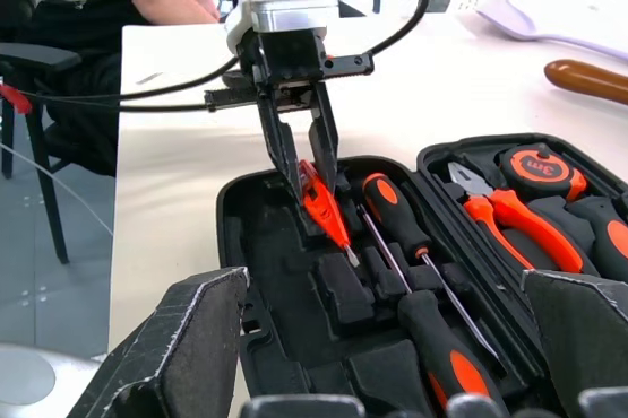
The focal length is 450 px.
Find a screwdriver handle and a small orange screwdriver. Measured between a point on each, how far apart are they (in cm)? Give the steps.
Screwdriver handle: at (388, 203), depth ≈ 30.5 cm
Small orange screwdriver: at (320, 203), depth ≈ 29.0 cm
Difference across the image ≈ 4.5 cm
Depth difference = 30.5 − 29.0 = 1.5 cm
Total distance = √(difference across the image² + depth difference²) = √(4.5² + 1.5²) = 4.7 cm
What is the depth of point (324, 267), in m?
0.265
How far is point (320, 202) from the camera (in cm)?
29.0
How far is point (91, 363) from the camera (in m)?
0.413
